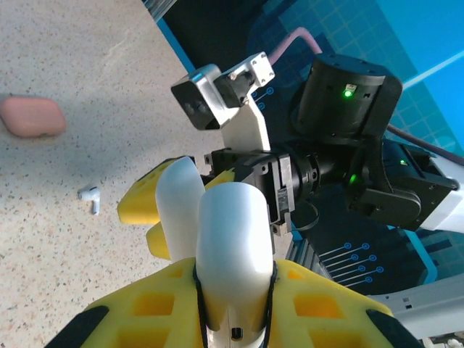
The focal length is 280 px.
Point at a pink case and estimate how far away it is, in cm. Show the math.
Location: (30, 116)
Edge pixels: (33, 96), (33, 137)
Apparent size = 137 − 96 = 41 px
Actual size ≈ 4.6 cm
Distance = focal length × actual size / apparent size = 280 × 4.6 / 41 = 31.4 cm
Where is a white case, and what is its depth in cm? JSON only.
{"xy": [230, 239], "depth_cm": 6.9}
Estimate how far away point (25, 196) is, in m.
0.273
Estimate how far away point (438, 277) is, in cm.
67.1
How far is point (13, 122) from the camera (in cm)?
28.3
